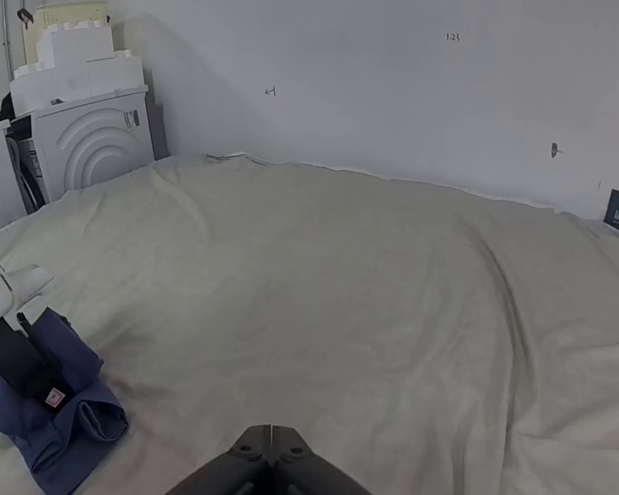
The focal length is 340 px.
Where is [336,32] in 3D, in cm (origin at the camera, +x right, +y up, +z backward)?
(10.5, 71.8, -99.1)

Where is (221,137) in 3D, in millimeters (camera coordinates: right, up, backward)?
(-373, 486, -1390)

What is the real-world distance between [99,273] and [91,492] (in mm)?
410

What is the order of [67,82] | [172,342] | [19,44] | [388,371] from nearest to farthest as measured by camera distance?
[388,371] → [172,342] → [67,82] → [19,44]

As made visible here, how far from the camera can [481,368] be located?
0.343 metres

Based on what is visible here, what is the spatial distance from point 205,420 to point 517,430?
1.039 feet

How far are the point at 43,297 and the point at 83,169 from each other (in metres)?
0.885

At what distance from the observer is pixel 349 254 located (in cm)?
57.3

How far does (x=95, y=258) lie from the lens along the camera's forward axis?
575mm

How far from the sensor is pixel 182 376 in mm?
336

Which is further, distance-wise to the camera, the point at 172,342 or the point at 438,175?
the point at 438,175

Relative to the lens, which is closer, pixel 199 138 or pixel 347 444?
pixel 347 444

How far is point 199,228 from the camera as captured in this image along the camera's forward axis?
0.671 metres

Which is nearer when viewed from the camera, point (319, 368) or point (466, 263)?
point (319, 368)

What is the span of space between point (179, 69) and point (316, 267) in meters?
1.309

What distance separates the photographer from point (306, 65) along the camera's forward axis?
3.581 ft

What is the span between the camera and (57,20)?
975 millimetres

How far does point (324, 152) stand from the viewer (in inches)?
47.39

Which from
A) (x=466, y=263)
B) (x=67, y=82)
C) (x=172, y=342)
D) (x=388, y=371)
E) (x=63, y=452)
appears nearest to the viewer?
(x=63, y=452)

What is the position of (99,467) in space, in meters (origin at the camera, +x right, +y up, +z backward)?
(-0.195, -0.205, -0.228)

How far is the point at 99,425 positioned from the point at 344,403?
0.247 meters

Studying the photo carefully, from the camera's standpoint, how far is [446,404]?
303mm

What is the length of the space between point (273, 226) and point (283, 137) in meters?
0.697
